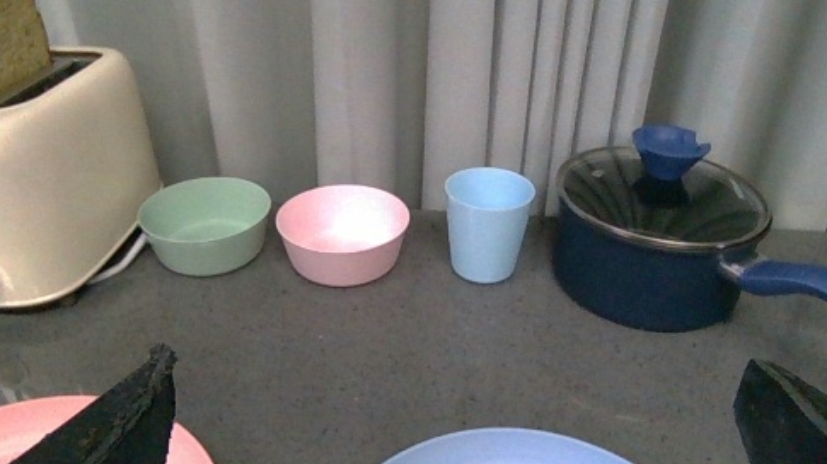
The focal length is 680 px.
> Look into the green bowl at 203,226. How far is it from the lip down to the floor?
~36 mm
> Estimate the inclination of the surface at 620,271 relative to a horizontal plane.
~85 deg
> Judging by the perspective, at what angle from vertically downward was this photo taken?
~59 deg
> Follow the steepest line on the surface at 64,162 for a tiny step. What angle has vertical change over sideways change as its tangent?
~87 deg
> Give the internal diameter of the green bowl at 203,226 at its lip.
~111 mm
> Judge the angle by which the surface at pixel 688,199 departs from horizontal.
~4 deg
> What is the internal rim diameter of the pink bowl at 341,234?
~106 mm
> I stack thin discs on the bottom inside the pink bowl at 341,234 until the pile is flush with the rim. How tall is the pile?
~40 mm
